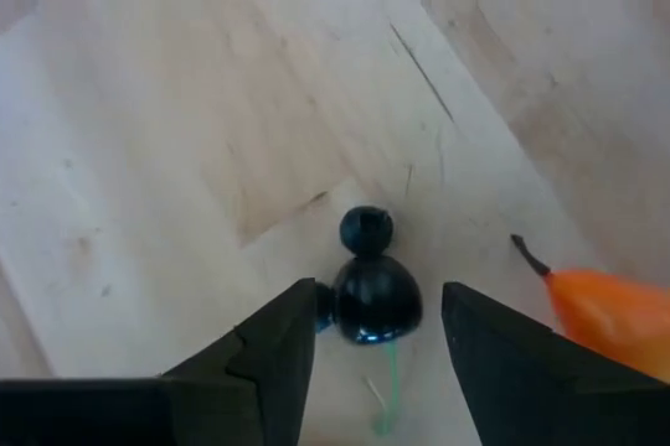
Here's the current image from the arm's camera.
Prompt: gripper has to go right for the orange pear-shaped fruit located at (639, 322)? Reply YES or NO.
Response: YES

